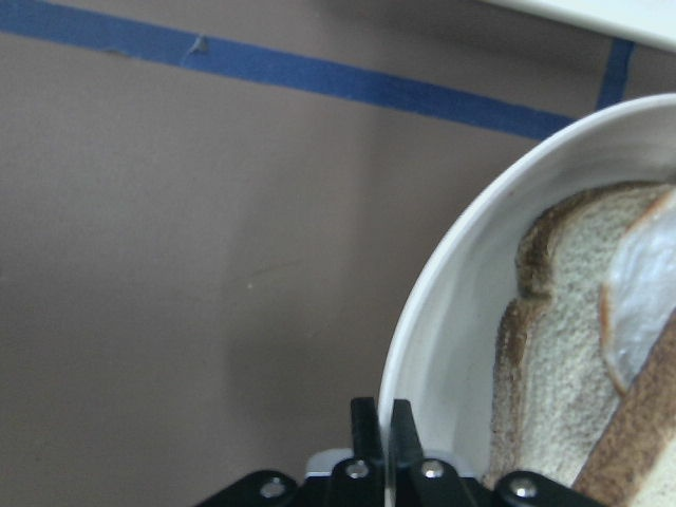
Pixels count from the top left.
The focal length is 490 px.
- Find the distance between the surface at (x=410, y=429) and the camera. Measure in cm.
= 13.7
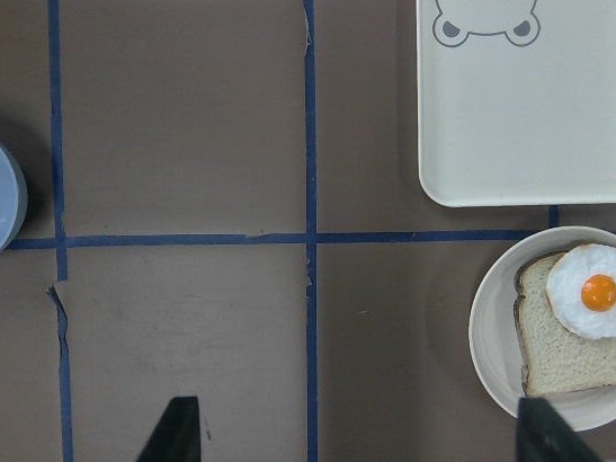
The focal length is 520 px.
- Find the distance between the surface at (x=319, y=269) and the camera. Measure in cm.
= 50.9
